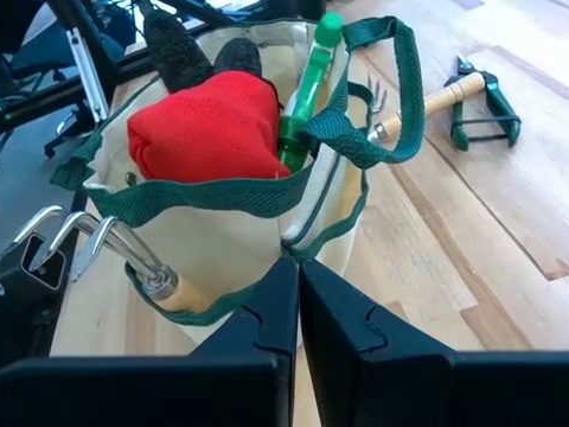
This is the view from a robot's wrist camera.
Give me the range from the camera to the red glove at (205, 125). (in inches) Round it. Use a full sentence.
The red glove at (205, 125) sits 7 in from the camera.

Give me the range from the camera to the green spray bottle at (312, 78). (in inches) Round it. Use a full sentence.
The green spray bottle at (312, 78) sits 9 in from the camera.

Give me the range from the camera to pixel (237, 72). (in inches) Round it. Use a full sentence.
Pixel (237, 72) sits 9 in from the camera.

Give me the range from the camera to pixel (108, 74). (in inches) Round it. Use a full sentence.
Pixel (108, 74) sits 25 in from the camera.

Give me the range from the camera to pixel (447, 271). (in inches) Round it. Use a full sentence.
Pixel (447, 271) sits 10 in from the camera.

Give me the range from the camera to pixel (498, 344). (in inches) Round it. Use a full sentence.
Pixel (498, 344) sits 9 in from the camera.

